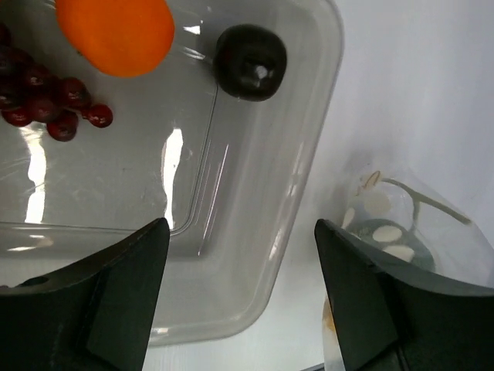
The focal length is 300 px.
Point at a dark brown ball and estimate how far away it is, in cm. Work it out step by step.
Location: (251, 61)
Edges: (214, 55), (284, 69)
Size in pixels = √((284 - 214)² + (69 - 55)²) = 71 px
True size ≈ 6.1 cm
Distance from the camera = focal length × true size / size in pixels = 300 × 6.1 / 71 = 25.8 cm
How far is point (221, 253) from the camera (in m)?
0.36
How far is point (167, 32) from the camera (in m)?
0.21
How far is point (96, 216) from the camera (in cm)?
28.6
